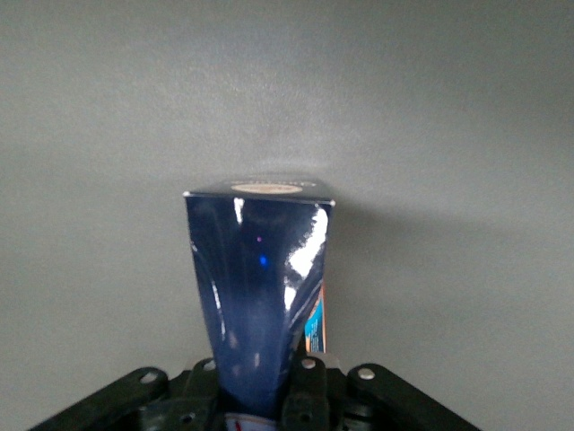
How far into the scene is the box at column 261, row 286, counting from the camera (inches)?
3.8 inches.
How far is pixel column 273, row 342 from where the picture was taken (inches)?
3.8 inches.
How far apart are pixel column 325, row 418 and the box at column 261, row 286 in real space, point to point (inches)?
1.4 inches.
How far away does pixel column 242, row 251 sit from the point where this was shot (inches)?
3.7 inches.
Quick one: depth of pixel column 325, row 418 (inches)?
3.3 inches.
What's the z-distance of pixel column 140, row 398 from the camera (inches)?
4.0 inches.
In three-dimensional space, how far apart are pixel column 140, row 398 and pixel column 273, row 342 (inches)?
1.7 inches.
